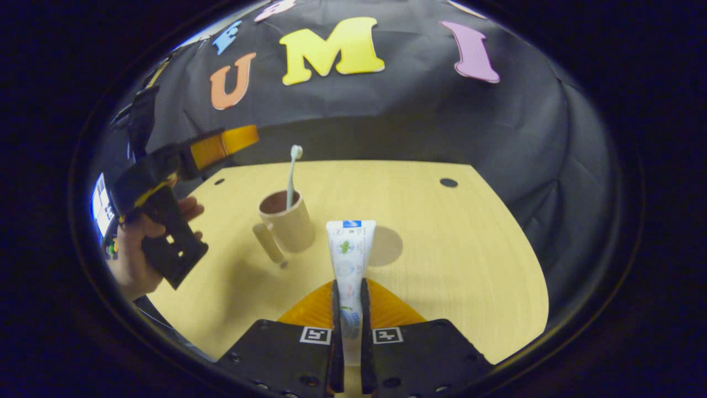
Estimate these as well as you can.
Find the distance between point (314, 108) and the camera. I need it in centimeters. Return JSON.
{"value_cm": 49.5}

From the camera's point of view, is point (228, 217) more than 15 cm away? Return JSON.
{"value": true}

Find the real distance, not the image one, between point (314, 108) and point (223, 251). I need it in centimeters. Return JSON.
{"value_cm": 52.9}

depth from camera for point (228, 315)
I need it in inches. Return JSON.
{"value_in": 6.4}

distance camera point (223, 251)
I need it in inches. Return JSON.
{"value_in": 10.7}

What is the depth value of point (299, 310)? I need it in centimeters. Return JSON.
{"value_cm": 8.8}

